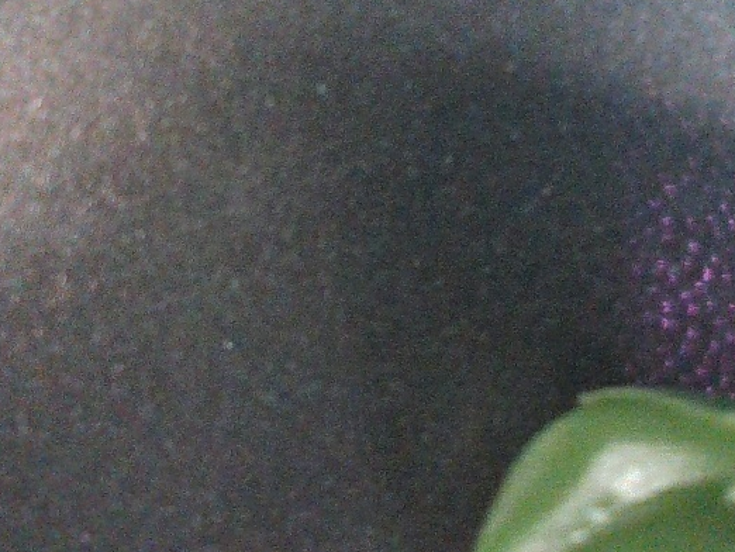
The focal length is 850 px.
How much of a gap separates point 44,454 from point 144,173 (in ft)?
0.087

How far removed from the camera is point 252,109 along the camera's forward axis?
0.077 meters

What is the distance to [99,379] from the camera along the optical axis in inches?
3.02

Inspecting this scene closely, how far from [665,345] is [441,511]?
0.025 m

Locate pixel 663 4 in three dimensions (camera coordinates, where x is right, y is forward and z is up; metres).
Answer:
(0.026, 0.076, 0.024)

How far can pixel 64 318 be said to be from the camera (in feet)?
0.252

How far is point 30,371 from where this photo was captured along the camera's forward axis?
0.077m

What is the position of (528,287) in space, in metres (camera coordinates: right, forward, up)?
(0.014, 0.076, -0.001)

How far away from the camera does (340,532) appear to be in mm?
76

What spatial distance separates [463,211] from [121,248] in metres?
0.031

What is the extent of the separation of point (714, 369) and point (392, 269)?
30 mm

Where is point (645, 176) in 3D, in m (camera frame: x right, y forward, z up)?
(0.025, 0.076, 0.009)

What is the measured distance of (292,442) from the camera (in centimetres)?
7.6

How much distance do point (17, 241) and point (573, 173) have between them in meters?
0.050

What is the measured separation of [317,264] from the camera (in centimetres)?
7.6

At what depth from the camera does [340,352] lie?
0.076 meters

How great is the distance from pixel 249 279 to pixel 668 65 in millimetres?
42

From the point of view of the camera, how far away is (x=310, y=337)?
0.076 meters
